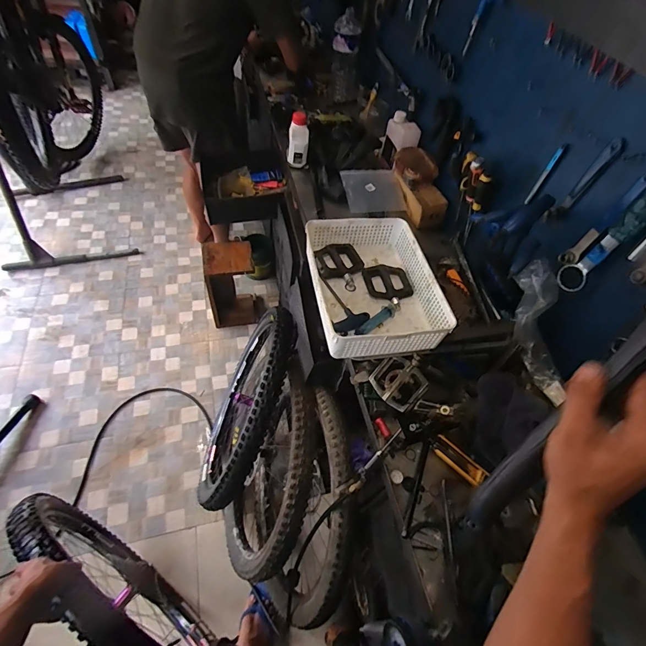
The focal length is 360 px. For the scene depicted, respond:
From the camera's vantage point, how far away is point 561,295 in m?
0.729

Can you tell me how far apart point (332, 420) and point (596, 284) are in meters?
0.640

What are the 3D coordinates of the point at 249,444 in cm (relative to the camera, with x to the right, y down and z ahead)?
(-18.7, 31.1, 90.9)

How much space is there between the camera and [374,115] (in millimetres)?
1288

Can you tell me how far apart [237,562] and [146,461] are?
1.855ft

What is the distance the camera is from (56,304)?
5.507ft

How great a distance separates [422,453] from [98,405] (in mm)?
1365

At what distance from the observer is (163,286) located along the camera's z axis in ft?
6.054

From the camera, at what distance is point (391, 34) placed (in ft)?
3.849

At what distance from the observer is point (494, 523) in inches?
25.02

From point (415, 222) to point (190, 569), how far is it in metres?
1.324

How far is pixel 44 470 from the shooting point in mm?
1309

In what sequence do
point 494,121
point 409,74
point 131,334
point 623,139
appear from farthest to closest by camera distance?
point 131,334 → point 409,74 → point 494,121 → point 623,139

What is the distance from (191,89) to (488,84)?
3.035 feet

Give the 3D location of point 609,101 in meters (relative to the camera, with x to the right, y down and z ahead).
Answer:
(0.483, -0.373, 0.600)

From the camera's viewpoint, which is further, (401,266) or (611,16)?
(401,266)

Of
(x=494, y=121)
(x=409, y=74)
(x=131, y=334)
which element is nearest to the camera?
(x=494, y=121)

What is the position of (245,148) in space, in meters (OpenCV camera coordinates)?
(-0.308, -0.696, 1.419)

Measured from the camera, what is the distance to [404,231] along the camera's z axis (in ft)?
2.731

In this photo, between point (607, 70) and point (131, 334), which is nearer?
point (607, 70)

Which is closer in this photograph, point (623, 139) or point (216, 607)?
point (623, 139)

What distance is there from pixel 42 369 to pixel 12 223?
878 millimetres

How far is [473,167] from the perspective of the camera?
0.812 m
